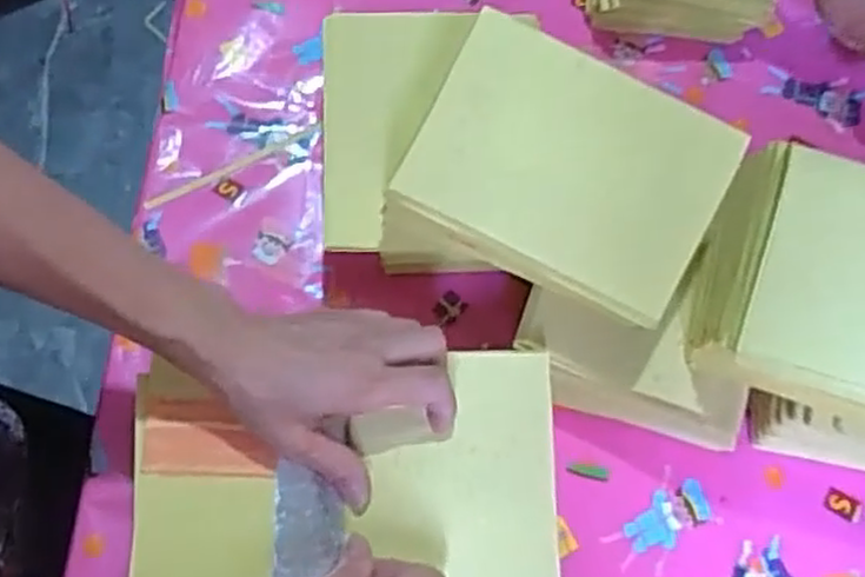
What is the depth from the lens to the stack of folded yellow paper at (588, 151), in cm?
49.6
